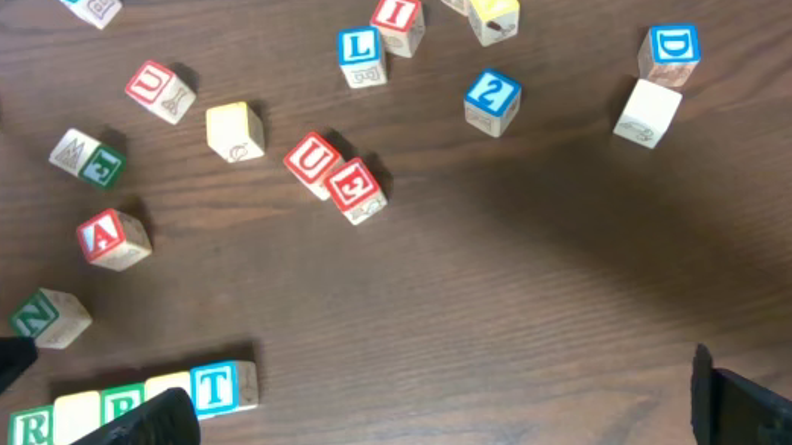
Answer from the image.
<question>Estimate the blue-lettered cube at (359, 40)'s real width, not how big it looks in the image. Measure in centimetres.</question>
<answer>I'd estimate 3.3 centimetres.</answer>
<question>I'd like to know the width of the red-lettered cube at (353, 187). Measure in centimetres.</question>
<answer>I'd say 2.9 centimetres.</answer>
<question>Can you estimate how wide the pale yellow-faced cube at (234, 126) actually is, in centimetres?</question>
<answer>4.0 centimetres or so.</answer>
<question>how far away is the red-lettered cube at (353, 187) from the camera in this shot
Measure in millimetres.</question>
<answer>Roughly 330 millimetres from the viewpoint.</answer>
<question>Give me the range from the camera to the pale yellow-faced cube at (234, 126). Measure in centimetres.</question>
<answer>Roughly 35.1 centimetres.</answer>
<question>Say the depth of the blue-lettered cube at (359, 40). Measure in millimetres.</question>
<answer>It's roughly 360 millimetres from the lens.</answer>
